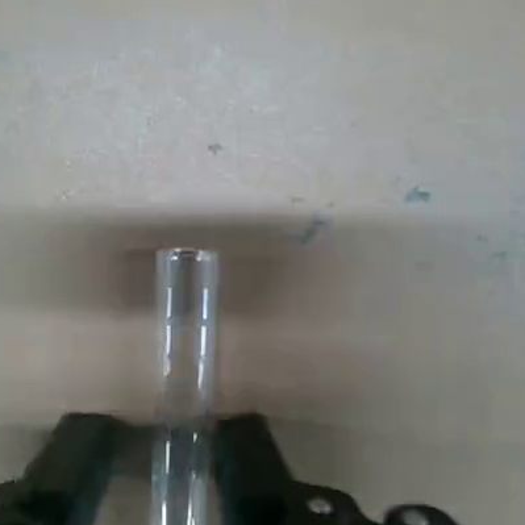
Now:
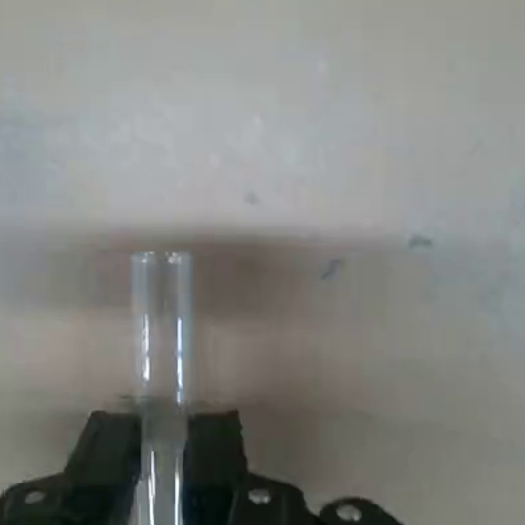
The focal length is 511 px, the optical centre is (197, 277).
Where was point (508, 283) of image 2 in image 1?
[524, 244]
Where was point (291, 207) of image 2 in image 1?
[260, 156]
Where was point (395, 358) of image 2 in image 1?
[389, 337]
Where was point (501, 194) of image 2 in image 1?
[515, 134]
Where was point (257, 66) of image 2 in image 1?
out of view
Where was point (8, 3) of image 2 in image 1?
out of view
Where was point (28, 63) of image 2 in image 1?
out of view
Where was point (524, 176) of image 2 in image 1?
out of view
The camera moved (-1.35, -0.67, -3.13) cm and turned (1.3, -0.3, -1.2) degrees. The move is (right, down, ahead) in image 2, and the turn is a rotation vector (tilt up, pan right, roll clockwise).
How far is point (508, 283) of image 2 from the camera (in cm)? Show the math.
Match in image 1: (524, 244)
Lens distortion: small
Corrected for the turn = (524, 244) rotated by (-1.3, 0.3, 1.2) degrees = (528, 262)
Shift in y = 262 - 283 = -21 px
Pixels from centre = 262 - 277 = -15 px
Depth = (focal length * move down - pixels from centre * move ahead) / shift = (511 * (-0.67) - (-15) * (-3.13)) / (-21) = (-342.37 - 46.95) / (-21) = -389.32 / (-21) = 18.5 cm
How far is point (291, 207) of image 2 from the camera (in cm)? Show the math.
Match in image 1: (260, 156)
Lens distortion: small
Corrected for the turn = (260, 156) rotated by (-1.3, 0.3, 1.2) degrees = (265, 169)
Shift in y = 169 - 207 = -38 px
Pixels from centre = 169 - 277 = -108 px
Depth = (focal length * move down - pixels from centre * move ahead) / shift = (511 * (-0.67) - (-108) * (-3.13)) / (-38) = (-342.37 - 338.04) / (-38) = -680.41 / (-38) = 17.9 cm
